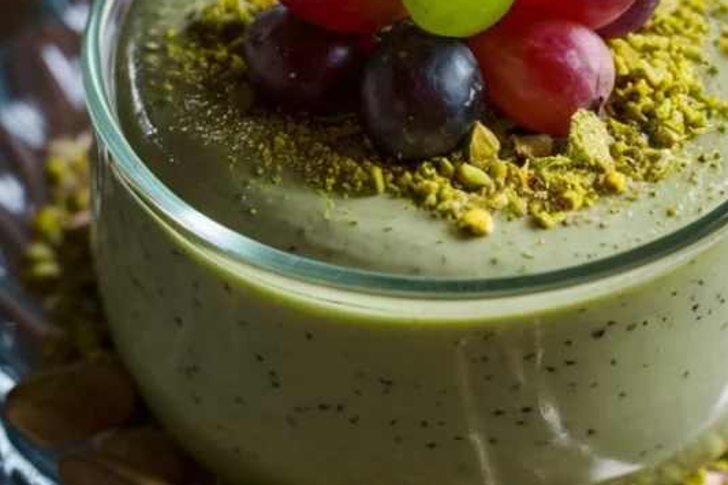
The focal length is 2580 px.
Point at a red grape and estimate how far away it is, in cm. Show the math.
Position in the image: (542, 68)
Edges: (466, 41), (609, 93)
Apparent size = sqrt((609 - 466)**2 + (93 - 41)**2) = 152 px
Physical size ~ 2.0 cm
Distance from the camera = focal length * physical size / apparent size = 2580 * 2.0 / 152 = 33.9 cm
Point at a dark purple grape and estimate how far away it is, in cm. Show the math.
Position in the image: (420, 93)
Edges: (409, 161), (429, 33)
Apparent size = sqrt((429 - 409)**2 + (161 - 33)**2) = 130 px
Physical size ~ 1.7 cm
Distance from the camera = focal length * physical size / apparent size = 2580 * 1.7 / 130 = 33.7 cm
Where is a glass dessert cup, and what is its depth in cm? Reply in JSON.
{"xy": [459, 347], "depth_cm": 33.2}
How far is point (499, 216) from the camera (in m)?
0.337
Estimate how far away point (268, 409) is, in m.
0.347
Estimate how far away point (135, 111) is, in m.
0.353
